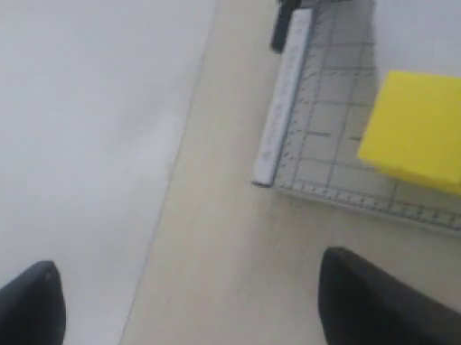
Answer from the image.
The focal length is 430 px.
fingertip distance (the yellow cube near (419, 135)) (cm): 21.0
